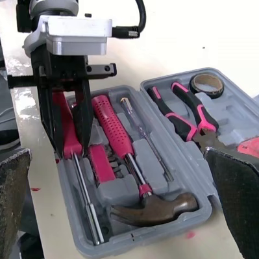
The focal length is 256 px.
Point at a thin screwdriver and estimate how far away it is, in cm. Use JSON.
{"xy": [145, 137], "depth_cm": 28.1}
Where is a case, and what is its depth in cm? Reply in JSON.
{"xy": [113, 194], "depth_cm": 23.1}
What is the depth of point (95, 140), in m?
0.273
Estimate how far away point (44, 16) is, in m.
0.197
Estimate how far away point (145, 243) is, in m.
0.205
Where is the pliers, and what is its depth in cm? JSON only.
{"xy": [201, 117], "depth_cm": 28.6}
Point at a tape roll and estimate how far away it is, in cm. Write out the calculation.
Pixel: (206, 83)
Endpoints: (191, 79), (223, 89)
Size in the image = sqrt((223 - 191)**2 + (89 - 79)**2) = 34 px
Actual size ~ 4.2 cm
Distance from the camera = focal length * actual size / size in the image = 256 * 4.2 / 34 = 31.6 cm
